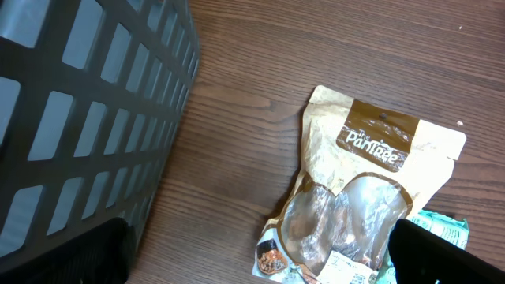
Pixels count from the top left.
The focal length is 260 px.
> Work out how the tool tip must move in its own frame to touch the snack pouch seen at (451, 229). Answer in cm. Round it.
Right by 21 cm; down by 12 cm; forward by 13 cm
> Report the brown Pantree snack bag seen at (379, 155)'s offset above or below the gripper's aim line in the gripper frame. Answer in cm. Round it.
Down by 5 cm
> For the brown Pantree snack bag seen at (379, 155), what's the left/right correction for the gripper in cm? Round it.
Right by 13 cm
